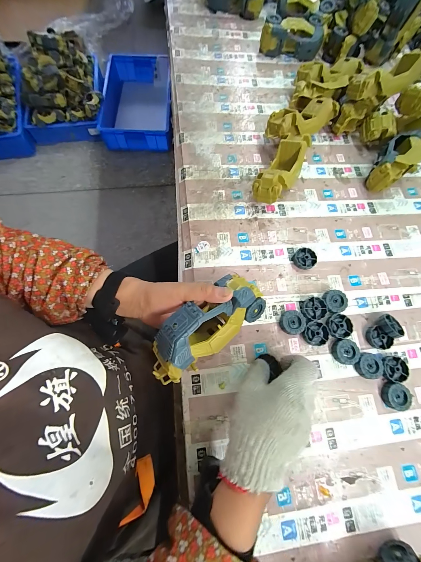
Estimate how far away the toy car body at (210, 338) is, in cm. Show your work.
Endpoints: (152, 373), (260, 292)
True size ≈ 17.5 cm
Size in the image = √((260 - 152)² + (373 - 292)²) = 135 px
Focal length ≈ 220 px
Distance from the camera = focal length · true size / size in the image = 220 · 17.5 / 135 = 28.5 cm
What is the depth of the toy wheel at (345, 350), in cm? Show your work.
Endpoints: (330, 352), (360, 352)
True size ≈ 4.7 cm
Size in the image = 360 - 330 = 30 px
Distance from the camera = focal length · true size / size in the image = 220 · 4.7 / 30 = 34.5 cm
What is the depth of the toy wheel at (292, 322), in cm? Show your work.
Endpoints: (278, 322), (306, 322)
True size ≈ 4.5 cm
Size in the image = 306 - 278 = 28 px
Distance from the camera = focal length · true size / size in the image = 220 · 4.5 / 28 = 35.4 cm
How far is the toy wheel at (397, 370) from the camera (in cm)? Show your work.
Endpoints: (395, 355), (395, 382)
True size ≈ 4.3 cm
Size in the image = 382 - 355 = 27 px
Distance from the camera = focal length · true size / size in the image = 220 · 4.3 / 27 = 35.0 cm
